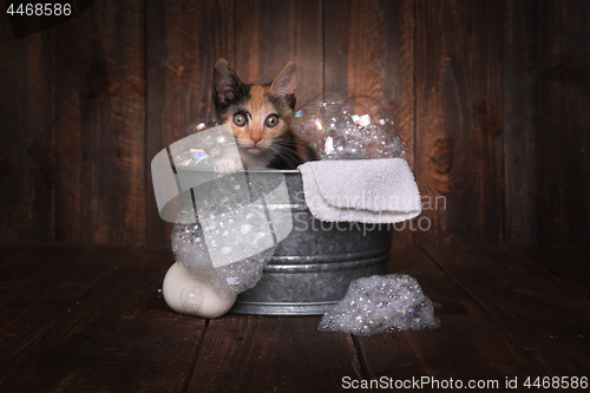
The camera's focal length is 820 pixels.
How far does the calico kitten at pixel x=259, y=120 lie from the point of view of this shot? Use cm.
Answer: Approximately 84.4 centimeters.
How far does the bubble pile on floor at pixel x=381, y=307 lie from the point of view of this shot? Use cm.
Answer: Approximately 77.8 centimeters.
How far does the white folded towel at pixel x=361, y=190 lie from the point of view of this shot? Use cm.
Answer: Approximately 77.4 centimeters.
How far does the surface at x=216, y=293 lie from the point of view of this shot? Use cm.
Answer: Approximately 78.3 centimeters.
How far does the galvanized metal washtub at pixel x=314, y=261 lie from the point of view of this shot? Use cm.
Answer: Approximately 79.8 centimeters.
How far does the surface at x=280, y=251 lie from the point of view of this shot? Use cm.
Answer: Approximately 79.3 centimeters.
